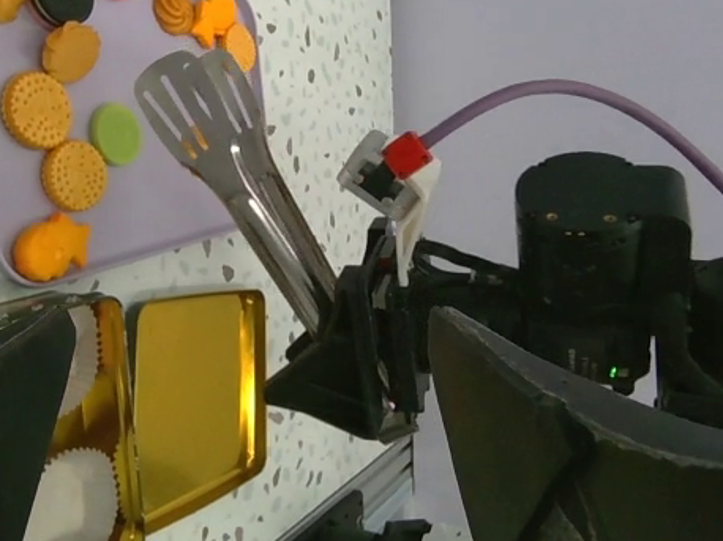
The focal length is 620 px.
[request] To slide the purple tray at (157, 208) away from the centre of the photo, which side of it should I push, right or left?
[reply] right
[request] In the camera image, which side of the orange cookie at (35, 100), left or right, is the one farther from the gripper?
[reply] left
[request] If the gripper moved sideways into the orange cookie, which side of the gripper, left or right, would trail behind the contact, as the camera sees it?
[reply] right
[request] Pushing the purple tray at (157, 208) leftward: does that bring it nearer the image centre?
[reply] no
